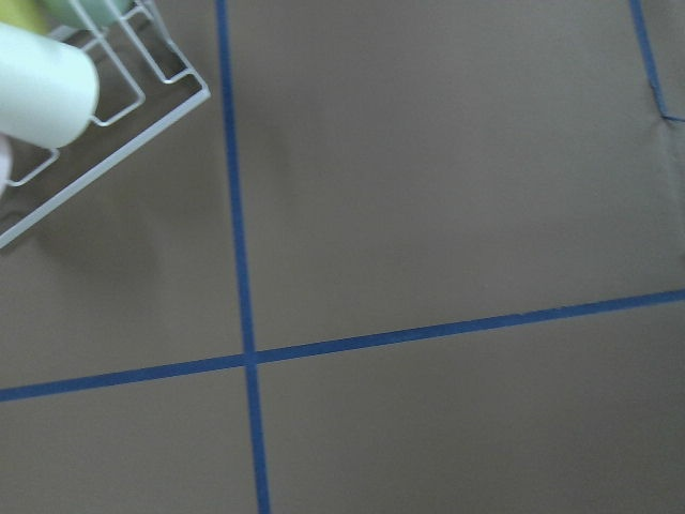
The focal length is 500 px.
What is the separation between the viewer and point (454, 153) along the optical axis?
442 millimetres

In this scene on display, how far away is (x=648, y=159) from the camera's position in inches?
17.58

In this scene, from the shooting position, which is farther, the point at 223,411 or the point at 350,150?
the point at 350,150

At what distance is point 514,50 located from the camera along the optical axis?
1.503 ft

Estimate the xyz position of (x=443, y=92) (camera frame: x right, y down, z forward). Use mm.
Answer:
(91, -151, 450)

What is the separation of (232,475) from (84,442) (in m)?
0.121

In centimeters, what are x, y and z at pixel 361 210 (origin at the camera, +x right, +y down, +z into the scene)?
(1.6, -4.3, 43.2)

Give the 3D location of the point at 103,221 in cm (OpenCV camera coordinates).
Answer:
(-20.4, -3.3, 42.3)

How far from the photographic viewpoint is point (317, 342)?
1.357 feet

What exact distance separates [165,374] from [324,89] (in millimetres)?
280

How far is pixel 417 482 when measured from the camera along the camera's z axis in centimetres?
39.9

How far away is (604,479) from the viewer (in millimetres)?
404

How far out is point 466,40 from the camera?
45.8 centimetres

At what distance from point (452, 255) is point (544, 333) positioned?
0.332 feet

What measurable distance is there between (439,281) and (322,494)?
0.197 m

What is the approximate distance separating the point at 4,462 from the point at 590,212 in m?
0.527

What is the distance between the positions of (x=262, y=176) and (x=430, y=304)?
18.2 centimetres

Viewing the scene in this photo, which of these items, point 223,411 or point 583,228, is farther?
point 583,228

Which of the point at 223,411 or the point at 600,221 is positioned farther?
the point at 600,221

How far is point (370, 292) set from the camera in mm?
421

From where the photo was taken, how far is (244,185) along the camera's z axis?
43.1 cm
